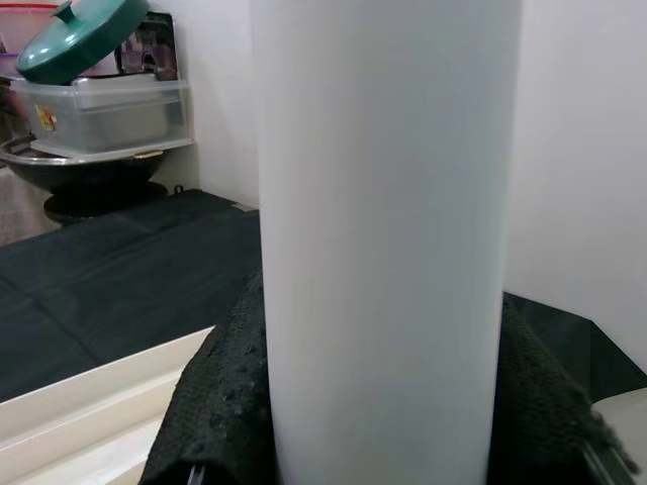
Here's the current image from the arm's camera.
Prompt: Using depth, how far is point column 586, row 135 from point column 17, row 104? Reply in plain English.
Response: About 108.5 centimetres apart.

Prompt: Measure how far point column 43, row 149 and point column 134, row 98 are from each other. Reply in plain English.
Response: About 24.2 centimetres.

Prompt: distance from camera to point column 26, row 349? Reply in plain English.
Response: 47.4 centimetres from the camera.

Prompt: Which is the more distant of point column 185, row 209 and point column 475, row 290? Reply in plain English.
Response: point column 185, row 209

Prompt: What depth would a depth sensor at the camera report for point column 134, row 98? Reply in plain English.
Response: Approximately 88.2 centimetres.

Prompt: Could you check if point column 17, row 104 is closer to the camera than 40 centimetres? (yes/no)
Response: no

